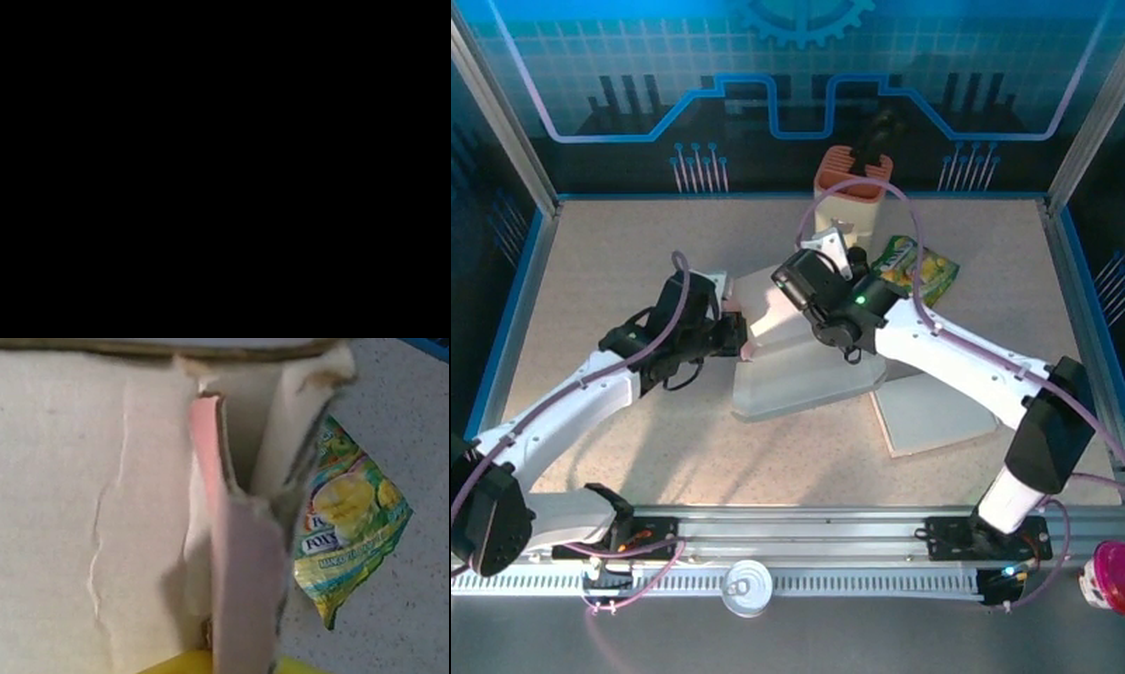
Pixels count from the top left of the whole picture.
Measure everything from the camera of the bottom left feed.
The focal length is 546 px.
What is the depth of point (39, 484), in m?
0.109
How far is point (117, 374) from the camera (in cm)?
11.0
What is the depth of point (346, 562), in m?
0.368
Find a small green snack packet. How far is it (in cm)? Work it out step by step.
Pixel: (349, 521)
Opposite edges: (332, 630), (369, 458)
Span in pixels = sqrt((369 - 332)^2 + (630 - 458)^2) = 176 px
True span: about 13.0 cm
Depth = focal length * true span / span in pixels = 546 * 13.0 / 176 = 40.3 cm
